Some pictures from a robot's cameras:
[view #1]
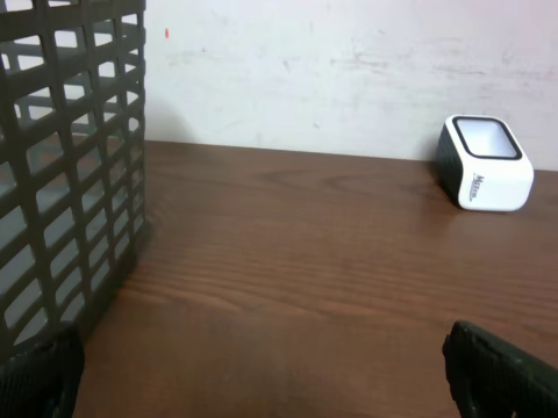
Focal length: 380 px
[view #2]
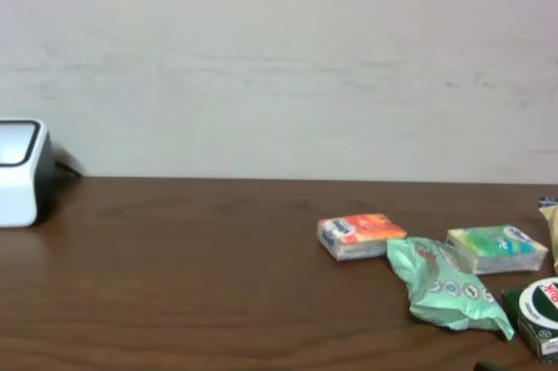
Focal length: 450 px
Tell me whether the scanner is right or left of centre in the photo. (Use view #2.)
left
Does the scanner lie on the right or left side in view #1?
right
